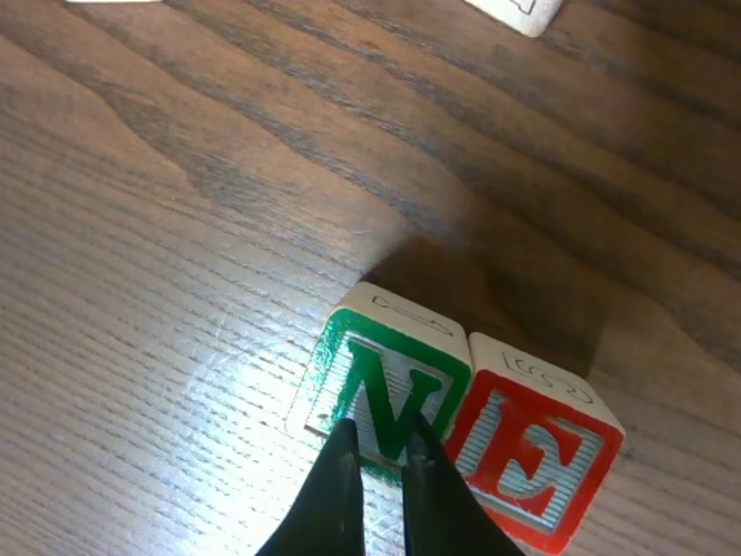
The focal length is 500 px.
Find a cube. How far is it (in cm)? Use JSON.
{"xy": [531, 447], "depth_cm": 9.4}
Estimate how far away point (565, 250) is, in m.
0.118
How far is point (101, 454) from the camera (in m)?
0.144
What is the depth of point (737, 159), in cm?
11.0
